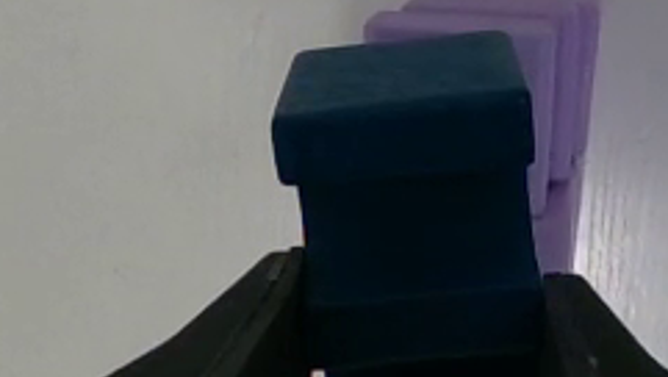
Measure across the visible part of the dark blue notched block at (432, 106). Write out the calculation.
True span ≈ 2.9 cm
Opposite edges: (274, 122), (527, 97)
Apparent span = √((527 − 274)² + (122 − 97)²) = 254 px
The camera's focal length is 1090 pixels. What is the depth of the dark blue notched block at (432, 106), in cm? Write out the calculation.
Depth = focal length × true span ÷ apparent span = 1090 × 2.9 ÷ 254 = 12.4 cm
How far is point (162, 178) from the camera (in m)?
0.248
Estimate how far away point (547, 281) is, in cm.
13.6
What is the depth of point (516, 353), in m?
0.136
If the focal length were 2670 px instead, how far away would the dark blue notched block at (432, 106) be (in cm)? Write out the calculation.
Depth = focal length × true span ÷ apparent span = 2670 × 2.9 ÷ 254 = 30.5 cm
